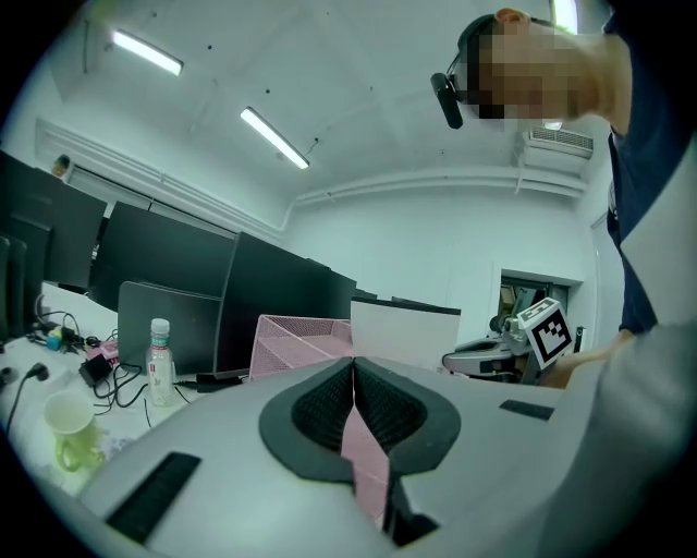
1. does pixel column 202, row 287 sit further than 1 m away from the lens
No
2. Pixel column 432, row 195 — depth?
2.17 m
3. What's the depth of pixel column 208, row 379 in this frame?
0.34 m
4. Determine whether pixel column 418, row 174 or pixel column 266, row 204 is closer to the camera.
Pixel column 418, row 174
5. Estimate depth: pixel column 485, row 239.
1.68 m
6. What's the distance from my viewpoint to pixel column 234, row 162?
2.14 m
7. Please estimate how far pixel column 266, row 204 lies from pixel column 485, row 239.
3.67 m
